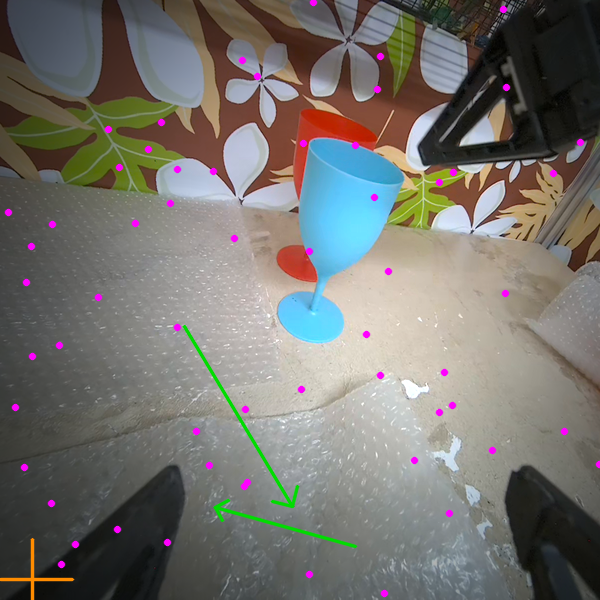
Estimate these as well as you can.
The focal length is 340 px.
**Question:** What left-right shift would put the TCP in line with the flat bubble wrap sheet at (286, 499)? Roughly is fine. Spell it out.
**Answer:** left by four centimetres

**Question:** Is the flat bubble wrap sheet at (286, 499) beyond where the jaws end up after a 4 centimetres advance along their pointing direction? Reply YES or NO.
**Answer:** YES

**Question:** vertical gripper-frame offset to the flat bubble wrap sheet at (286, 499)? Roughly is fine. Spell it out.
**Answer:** down by thirteen centimetres

